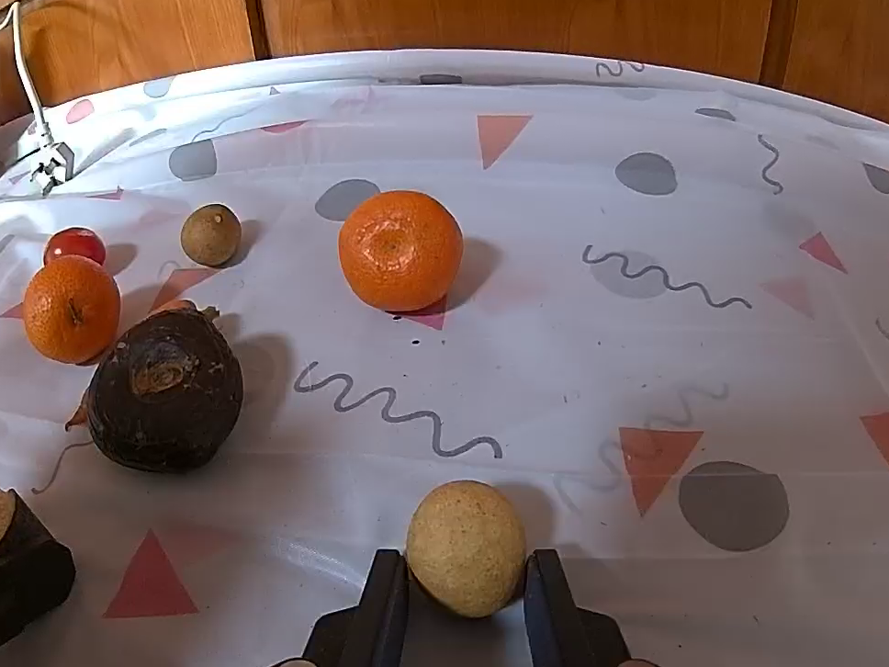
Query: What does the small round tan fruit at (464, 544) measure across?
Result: Approximately 0.025 m.
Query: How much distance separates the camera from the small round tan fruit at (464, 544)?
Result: Approximately 0.108 m.
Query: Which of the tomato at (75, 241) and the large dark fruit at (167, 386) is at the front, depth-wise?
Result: The large dark fruit.
